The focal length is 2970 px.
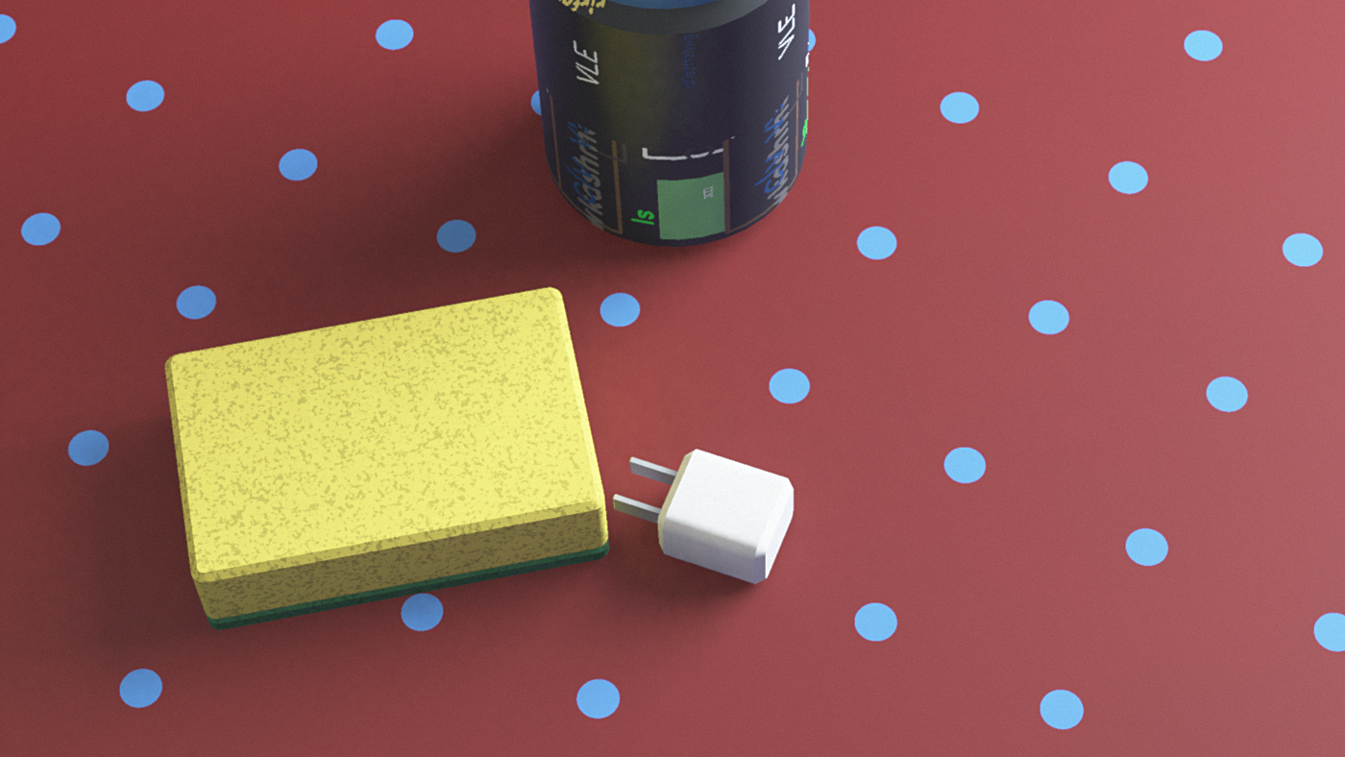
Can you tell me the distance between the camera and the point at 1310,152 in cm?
89.7

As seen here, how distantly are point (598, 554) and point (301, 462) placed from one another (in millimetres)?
86

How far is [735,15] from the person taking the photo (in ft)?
2.603

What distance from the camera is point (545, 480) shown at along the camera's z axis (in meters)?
0.809

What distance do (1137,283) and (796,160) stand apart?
0.351ft

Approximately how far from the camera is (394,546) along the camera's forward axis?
0.802m

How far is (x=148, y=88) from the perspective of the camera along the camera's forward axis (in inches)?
36.28

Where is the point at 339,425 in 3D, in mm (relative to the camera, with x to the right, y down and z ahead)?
(-92, 13, 820)

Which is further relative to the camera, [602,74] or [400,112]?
[400,112]

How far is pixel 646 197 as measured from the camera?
0.858 metres

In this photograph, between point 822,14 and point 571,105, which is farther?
point 822,14

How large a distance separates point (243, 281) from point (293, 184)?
37mm

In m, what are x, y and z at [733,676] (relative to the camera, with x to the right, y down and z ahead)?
(0.017, 0.082, 0.812)

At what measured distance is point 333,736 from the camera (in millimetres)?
806

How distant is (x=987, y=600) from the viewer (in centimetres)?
82.2

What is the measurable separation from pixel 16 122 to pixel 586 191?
184 mm

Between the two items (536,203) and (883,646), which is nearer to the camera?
(883,646)
